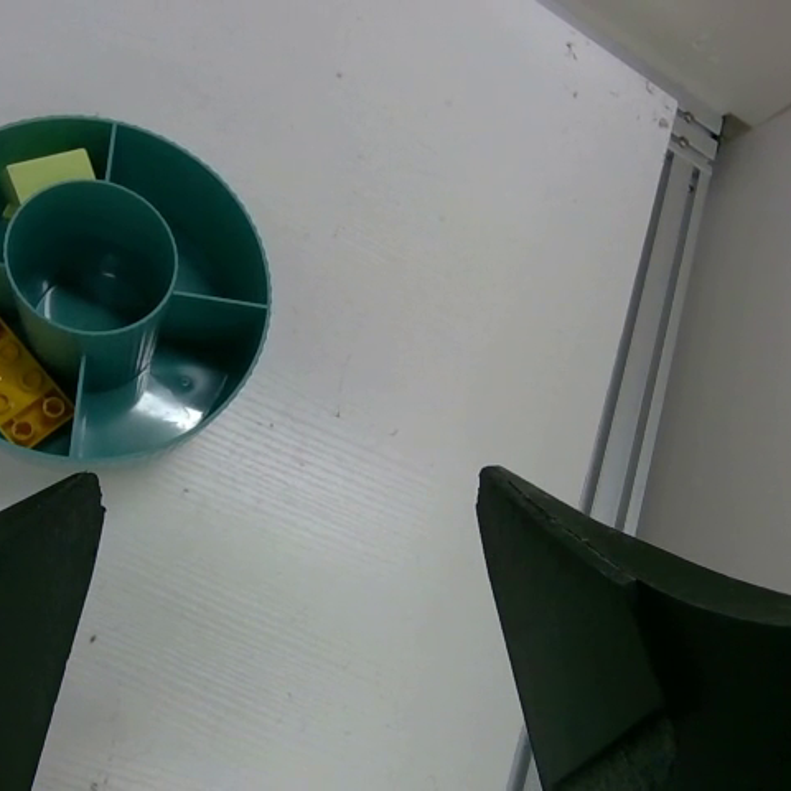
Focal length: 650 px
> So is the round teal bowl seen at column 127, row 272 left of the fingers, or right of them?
left
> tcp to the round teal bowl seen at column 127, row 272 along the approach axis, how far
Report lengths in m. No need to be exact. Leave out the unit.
0.17
